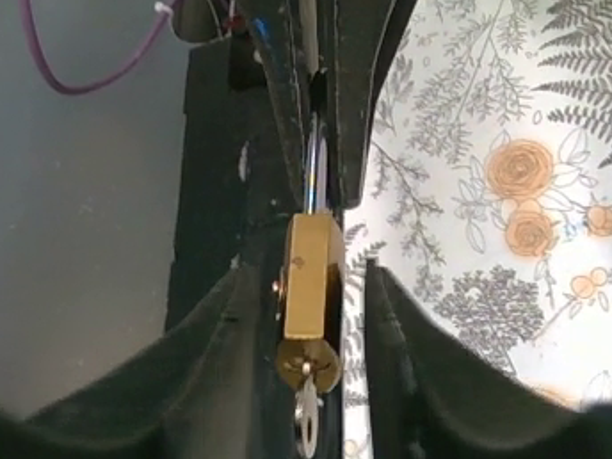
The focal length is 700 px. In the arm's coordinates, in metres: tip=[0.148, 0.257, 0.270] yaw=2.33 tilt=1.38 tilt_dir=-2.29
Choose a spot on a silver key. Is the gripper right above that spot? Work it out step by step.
Silver key: at (306, 410)
Where the gripper would land: (310, 282)
Gap right in the picture ≈ 0.004 m
Gap up in the picture ≈ -0.028 m
Picture right, in the arm's axes = (cos(yaw), sin(yaw)) = (cos(2.33), sin(2.33)) = (-0.688, 0.725)
Picture up, in the arm's axes = (-sin(yaw), cos(yaw)) = (-0.725, -0.688)
Move = gap right × picture right + gap up × picture up = 0.004 × (-0.688, 0.725) + (-0.028) × (-0.725, -0.688) = (0.018, 0.022) m
Goal = tip + move = (0.148, 0.257) + (0.018, 0.022) = (0.166, 0.279) m
Length of the move = √(0.018² + 0.022²) = 0.028 m
Lined up (within 0.02 m)? 0.028 ≥ 0.02, so no
